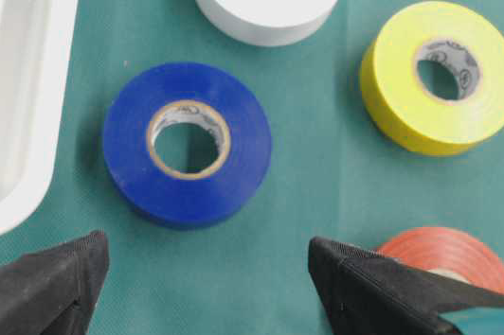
Measured side to side, is the blue tape roll larger than 10 centimeters? No.
Quick one: depth of the green cloth near (208, 333)? 26.5 centimeters.
